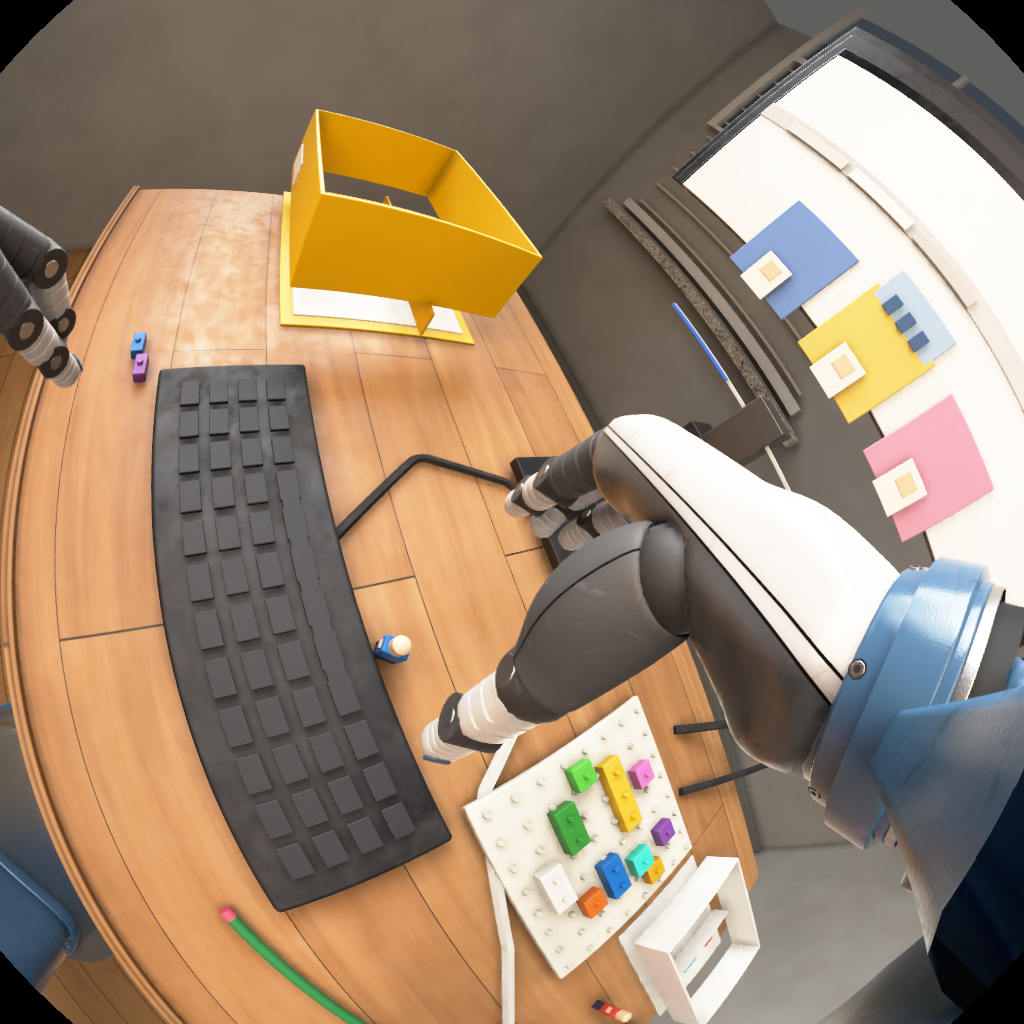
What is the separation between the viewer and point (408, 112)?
1.102 meters

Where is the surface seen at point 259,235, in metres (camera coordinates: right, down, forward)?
(-0.449, -0.492, 0.506)

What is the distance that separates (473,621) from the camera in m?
0.452

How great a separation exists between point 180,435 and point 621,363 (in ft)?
6.424

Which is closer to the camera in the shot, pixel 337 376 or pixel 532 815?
pixel 532 815

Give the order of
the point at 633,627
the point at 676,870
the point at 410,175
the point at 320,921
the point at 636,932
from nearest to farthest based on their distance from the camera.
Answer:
the point at 633,627
the point at 320,921
the point at 636,932
the point at 676,870
the point at 410,175

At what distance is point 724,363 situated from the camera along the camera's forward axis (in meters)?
1.513

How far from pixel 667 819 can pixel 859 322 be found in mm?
655

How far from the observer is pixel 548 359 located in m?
0.810

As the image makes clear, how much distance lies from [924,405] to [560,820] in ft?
1.859

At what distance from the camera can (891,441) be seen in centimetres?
26.4

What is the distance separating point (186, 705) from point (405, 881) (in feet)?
0.853

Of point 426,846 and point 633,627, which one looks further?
point 426,846

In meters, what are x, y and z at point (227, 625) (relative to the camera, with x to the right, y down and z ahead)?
(-0.245, 0.098, 0.281)

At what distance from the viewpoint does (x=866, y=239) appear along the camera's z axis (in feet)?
0.765

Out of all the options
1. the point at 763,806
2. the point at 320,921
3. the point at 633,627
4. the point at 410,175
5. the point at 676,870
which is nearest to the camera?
the point at 633,627

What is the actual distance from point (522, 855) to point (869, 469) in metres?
1.628

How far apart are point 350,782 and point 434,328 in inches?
25.52

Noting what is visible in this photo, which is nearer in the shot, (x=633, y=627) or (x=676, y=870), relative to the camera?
(x=633, y=627)

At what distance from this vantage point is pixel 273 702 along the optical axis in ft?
0.895

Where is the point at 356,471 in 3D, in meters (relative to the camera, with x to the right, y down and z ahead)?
(-0.181, -0.047, 0.448)

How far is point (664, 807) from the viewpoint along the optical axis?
17.81 inches

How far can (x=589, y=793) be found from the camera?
0.406 meters
